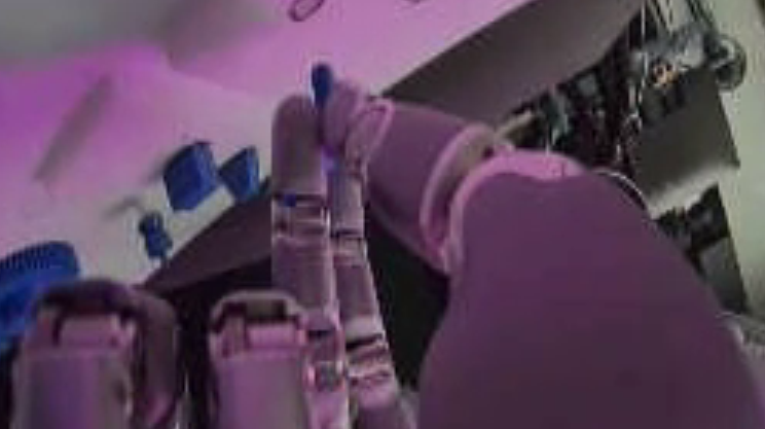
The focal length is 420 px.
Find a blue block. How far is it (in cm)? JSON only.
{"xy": [189, 177], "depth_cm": 15.5}
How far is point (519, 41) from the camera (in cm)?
31.3
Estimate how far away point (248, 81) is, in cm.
14.8
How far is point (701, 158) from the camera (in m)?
1.333
